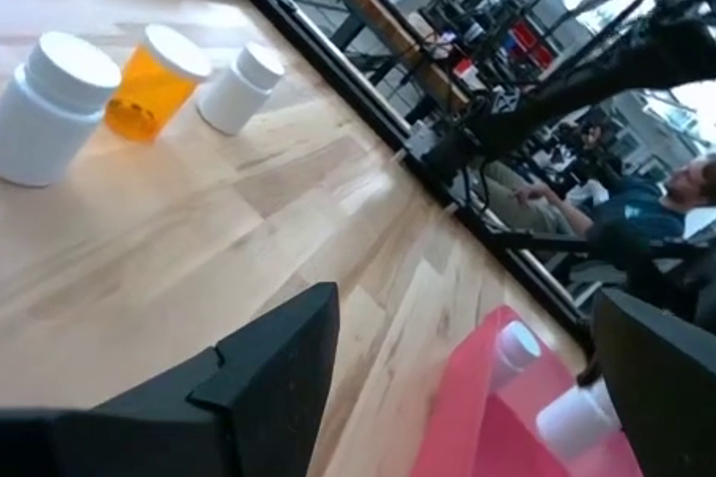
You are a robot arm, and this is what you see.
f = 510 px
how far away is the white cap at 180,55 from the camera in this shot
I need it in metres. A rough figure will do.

It's about 0.32 m away.

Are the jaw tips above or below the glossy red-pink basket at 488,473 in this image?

The jaw tips appear above the glossy red-pink basket at 488,473 in the image.

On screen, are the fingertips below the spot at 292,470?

Nope.

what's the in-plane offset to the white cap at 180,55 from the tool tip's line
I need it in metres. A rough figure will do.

Jog 0.17 m left and 0.05 m up.

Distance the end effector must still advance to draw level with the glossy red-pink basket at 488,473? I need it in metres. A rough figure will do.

About 0.20 m, forward only.

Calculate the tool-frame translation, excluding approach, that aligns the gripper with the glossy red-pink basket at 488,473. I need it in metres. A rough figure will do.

The sideways and vertical offset from the gripper's axis to the glossy red-pink basket at 488,473 is 0.04 m right and 0.25 m down.

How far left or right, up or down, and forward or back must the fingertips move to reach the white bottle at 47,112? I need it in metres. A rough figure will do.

0.18 m left, 0.02 m up and 0.14 m forward from the fingertips.

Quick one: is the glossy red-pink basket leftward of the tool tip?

nope

